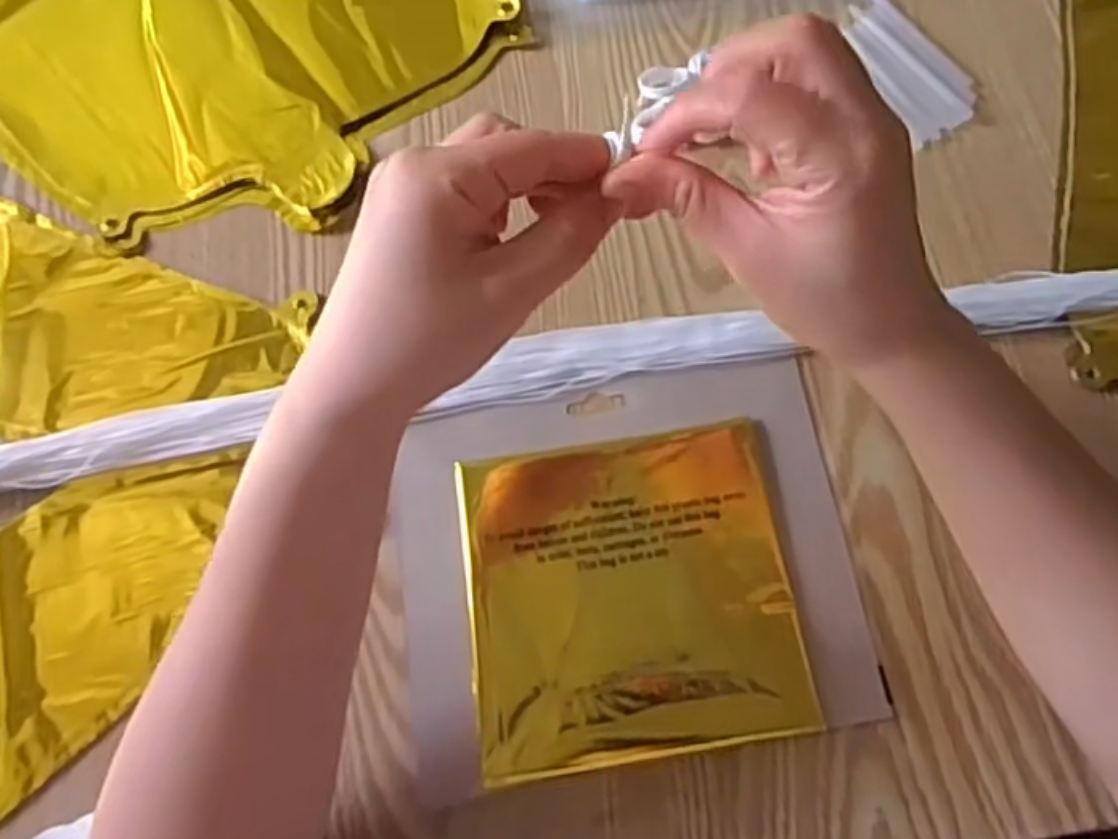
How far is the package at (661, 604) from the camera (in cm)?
40.8
